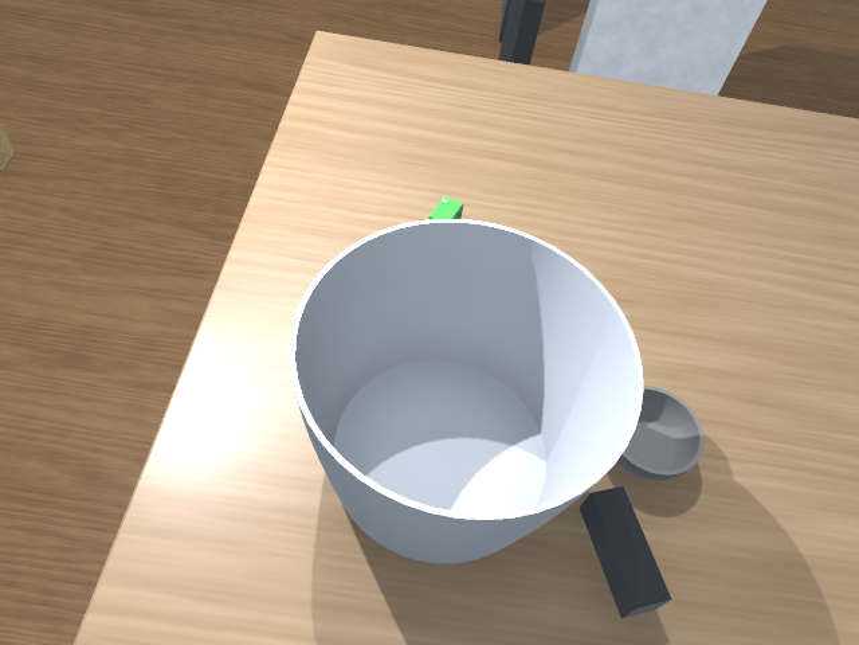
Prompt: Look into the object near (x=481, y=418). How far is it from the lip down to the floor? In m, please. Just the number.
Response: 0.116

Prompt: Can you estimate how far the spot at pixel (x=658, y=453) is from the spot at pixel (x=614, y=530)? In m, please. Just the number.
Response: 0.077

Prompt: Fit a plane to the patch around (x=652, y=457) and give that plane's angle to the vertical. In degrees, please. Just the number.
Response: 90

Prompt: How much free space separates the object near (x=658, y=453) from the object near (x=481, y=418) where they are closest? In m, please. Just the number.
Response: 0.028

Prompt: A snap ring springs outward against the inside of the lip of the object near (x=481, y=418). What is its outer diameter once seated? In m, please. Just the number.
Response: 0.166

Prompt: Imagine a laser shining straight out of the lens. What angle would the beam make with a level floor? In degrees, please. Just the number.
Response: 54

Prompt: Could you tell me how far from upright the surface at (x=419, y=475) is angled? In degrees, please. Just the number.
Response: 90

